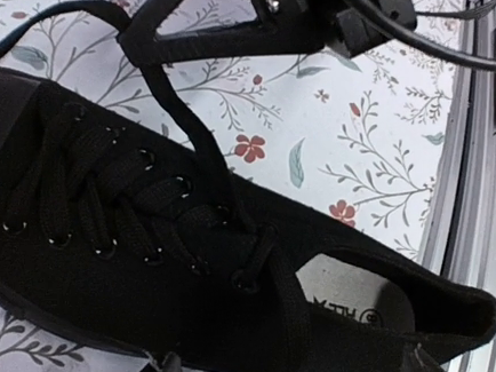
Using the gripper's own axes, the move from the fingertips to the floral cloth near (336,132) is 1.1 in right, 0.2 in up and 6.5 in forward.
Getting the TCP in line with the shoe near (116,237) takes 2.2 in left and 0.7 in up.
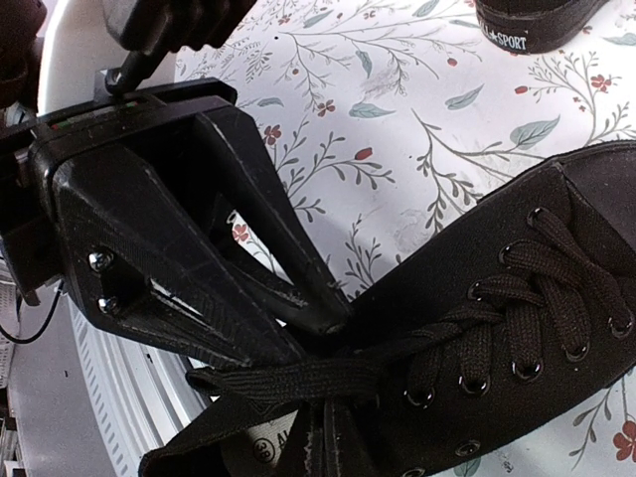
Using the gripper's own axes, the move from the fingertips to the floral cloth near (392,114) is 1.7 in right, 2.8 in up and 5.6 in forward.
Getting the TCP in line with the shoe near (502,325) takes 2.0 in right and 1.1 in up.
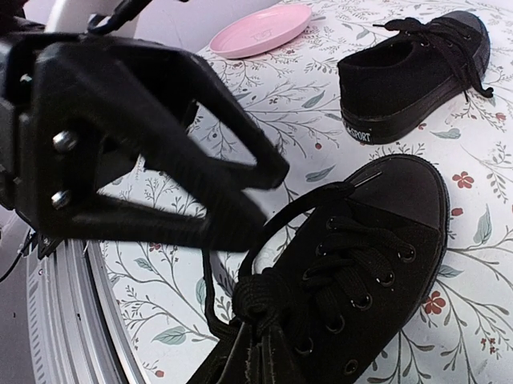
Using the gripper's own axes, the move from the fingertips to the black canvas shoe near (397,80) is 4.4 in right, 3.4 in up and 5.6 in forward.
Getting the TCP in line with the floral cloth near (457,340) takes 4.5 in right and 1.5 in down.
